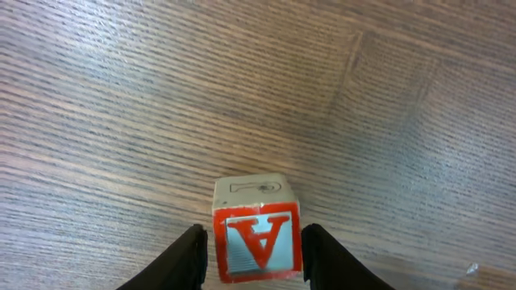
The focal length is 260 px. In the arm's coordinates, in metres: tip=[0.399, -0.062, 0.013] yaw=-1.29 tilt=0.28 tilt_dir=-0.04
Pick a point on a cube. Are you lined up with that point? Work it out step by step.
Cube: at (258, 246)
Where the gripper would land: (256, 238)
Error right in the picture ≈ -0.001 m
Error up in the picture ≈ 0.004 m
Picture right, in the arm's axes = (cos(yaw), sin(yaw)) = (cos(-1.29), sin(-1.29)) = (0.277, -0.961)
Picture up, in the arm's axes = (-sin(yaw), cos(yaw)) = (0.961, 0.277)
Move = error right * picture right + error up * picture up = -0.001 * (0.277, -0.961) + 0.004 * (0.961, 0.277) = (0.004, 0.002) m
New position = tip + move = (0.399, -0.062) + (0.004, 0.002) = (0.403, -0.060) m
Distance to move = sqrt(0.004^2 + 0.002^2) = 0.004 m
Lined up (within 0.02 m)? 0.004 < 0.02, so yes
